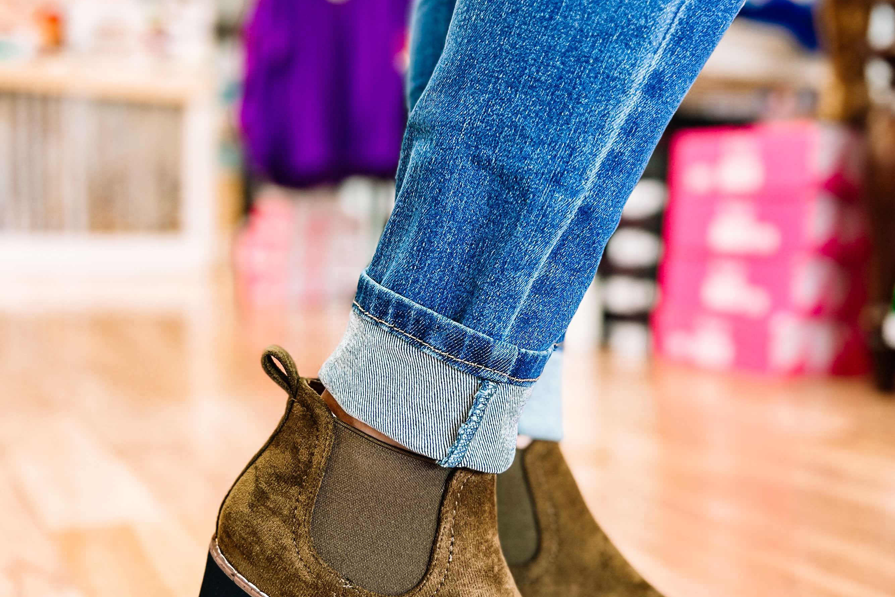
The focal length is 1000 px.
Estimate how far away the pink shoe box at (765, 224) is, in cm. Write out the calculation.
Edge pixels: (665, 221), (865, 227)
True span ≈ 37.9 cm
Apparent span = √((865 − 665)² + (227 − 221)²) = 200 px
Distance = focal length × true span ÷ apparent span = 1000 × 37.9 ÷ 200 = 189.5 cm
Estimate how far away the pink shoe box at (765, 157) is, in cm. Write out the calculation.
Edge pixels: (670, 156), (861, 157)
True span ≈ 36.0 cm
Apparent span = √((861 − 670)² + (157 − 156)²) = 191 px
Distance = focal length × true span ÷ apparent span = 1000 × 36.0 ÷ 191 = 188.5 cm
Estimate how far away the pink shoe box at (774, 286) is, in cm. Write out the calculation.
Edge pixels: (659, 284), (865, 286)
True span ≈ 39.0 cm
Apparent span = √((865 − 659)² + (286 − 284)²) = 206 px
Distance = focal length × true span ÷ apparent span = 1000 × 39.0 ÷ 206 = 189.3 cm
